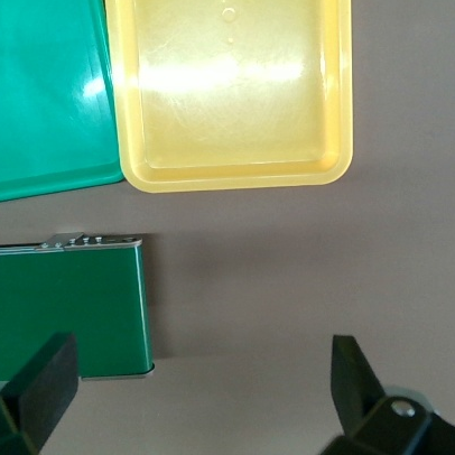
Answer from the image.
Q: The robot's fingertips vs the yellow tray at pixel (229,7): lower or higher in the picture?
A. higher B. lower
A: B
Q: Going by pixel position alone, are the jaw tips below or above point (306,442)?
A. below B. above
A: B
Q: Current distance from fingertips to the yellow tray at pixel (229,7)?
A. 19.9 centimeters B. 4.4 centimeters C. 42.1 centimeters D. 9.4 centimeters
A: C
